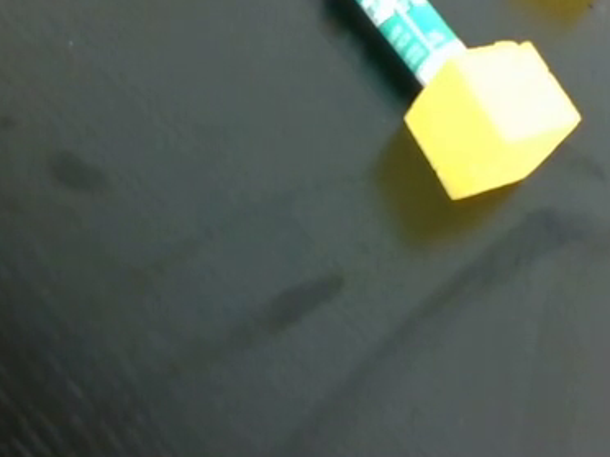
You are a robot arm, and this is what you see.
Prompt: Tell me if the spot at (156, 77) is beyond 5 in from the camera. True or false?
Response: True.

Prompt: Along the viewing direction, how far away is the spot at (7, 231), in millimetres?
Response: 247 mm, roughly.

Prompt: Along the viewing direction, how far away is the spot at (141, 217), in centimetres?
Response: 26.4 cm, roughly.

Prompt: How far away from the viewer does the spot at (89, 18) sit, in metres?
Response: Estimated at 0.286 m.

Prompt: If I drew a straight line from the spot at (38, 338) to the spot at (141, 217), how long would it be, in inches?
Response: It's about 1.7 in.

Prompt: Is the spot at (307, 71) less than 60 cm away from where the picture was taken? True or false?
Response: True.

